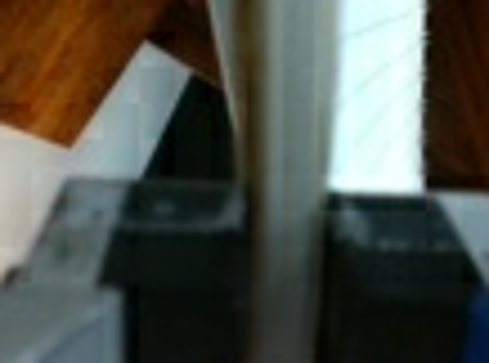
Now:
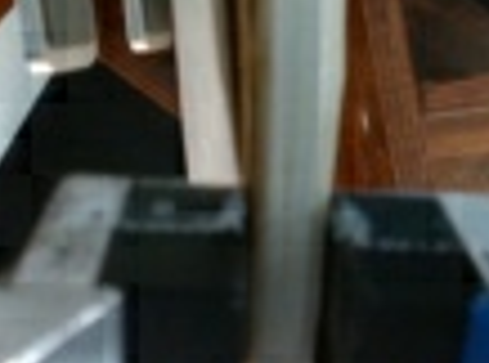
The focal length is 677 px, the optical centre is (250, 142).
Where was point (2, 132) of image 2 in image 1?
[131, 171]
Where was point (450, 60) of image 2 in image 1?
out of view
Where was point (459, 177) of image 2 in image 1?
out of view
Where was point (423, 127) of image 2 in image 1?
out of view
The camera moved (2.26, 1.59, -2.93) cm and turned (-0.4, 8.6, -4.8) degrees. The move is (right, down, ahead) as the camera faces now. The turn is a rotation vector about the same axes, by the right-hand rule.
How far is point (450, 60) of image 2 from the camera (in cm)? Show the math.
Same point in image 1: out of view, so can't triangulate
Depth ≈ 39.5 cm
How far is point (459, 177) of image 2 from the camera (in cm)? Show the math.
Same point in image 1: out of view, so can't triangulate
Depth ≈ 36.8 cm
